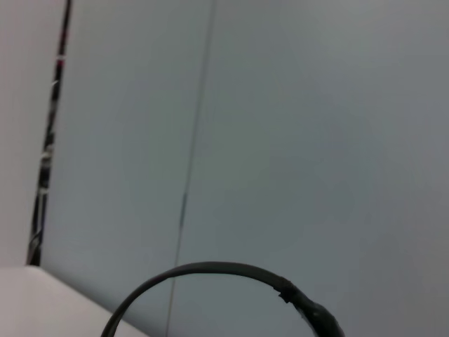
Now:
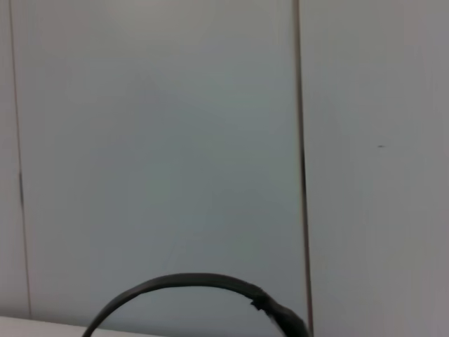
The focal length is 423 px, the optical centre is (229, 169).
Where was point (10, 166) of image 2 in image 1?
[177, 183]
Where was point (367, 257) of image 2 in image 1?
out of view
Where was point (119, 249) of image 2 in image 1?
[266, 306]
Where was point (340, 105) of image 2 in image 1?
out of view
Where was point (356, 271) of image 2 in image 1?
out of view
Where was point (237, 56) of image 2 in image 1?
out of view
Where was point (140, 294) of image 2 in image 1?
out of view
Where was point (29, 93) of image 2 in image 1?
[208, 115]
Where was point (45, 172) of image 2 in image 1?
[207, 199]
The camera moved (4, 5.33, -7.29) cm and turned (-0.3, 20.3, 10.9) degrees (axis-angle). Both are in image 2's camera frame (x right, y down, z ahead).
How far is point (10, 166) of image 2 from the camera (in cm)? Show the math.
In image 1: (177, 183)
Lens distortion: small
Without the rotation = (177, 183) rotated by (0.3, -20.3, -10.9) degrees = (16, 208)
Parallax in y = 208 − 166 = 42 px
Pixels from centre = 208 − 169 = 39 px
Depth = (focal length × move down − pixels from centre × move ahead) ÷ parallax = (423 × 5.33 − 39 × (-7.29)) ÷ 42 = (2254.59 − (-284.31)) ÷ 42 = 2538.9 ÷ 42 = 60.5 cm
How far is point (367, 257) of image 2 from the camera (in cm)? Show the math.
In image 1: out of view, so can't triangulate
Depth ≈ 41.8 cm
